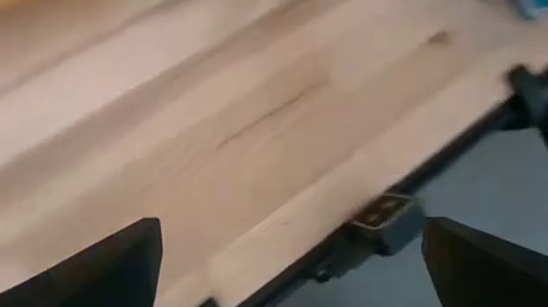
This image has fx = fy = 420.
Q: Length of the straight line joining the spot at pixel [69, 35] and the spot at pixel [134, 58]? Answer in centimetres. Leave out the unit.
A: 4.7
Q: Work out how far the spot at pixel [111, 183] is from the camera's viewpoint. Answer in centimetres. Leave out the unit.
A: 30.7
Q: Say which is nearer to the lens: the spot at pixel [69, 35] or the spot at pixel [291, 21].
A: spot at pixel [69, 35]
Q: Which one is farther, camera-wise: the spot at pixel [134, 58] or the spot at pixel [408, 128]?
A: spot at pixel [408, 128]
Q: Depth of the spot at pixel [156, 129] from the viewer? Answer in centimetres. Leave out the unit.
A: 32.0
